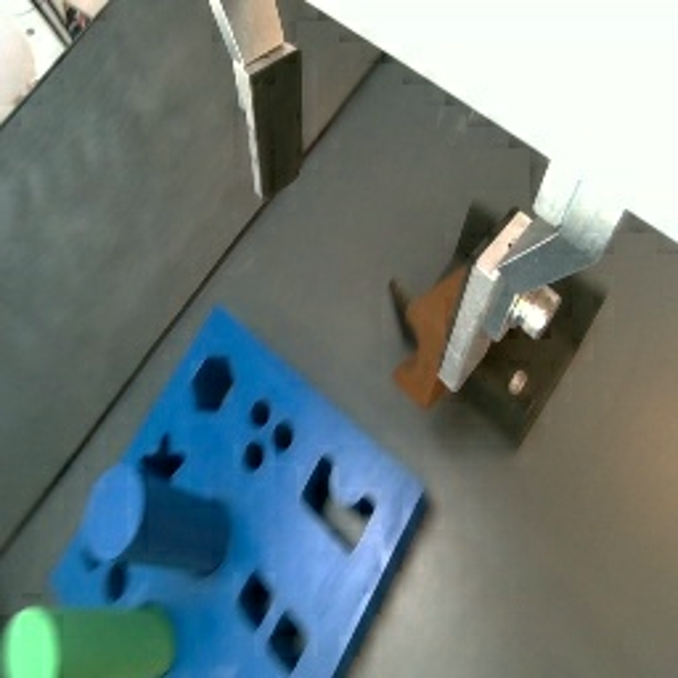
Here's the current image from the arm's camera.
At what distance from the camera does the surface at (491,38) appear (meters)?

Estimated at 0.07 meters.

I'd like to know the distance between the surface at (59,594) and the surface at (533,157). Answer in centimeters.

It's about 52 centimeters.

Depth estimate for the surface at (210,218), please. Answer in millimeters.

Its depth is about 460 millimeters.

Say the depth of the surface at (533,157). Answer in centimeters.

The surface at (533,157) sits about 40 centimeters away.

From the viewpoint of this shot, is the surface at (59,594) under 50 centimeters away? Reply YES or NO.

YES.

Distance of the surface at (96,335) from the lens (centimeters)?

Somewhere near 44 centimeters.

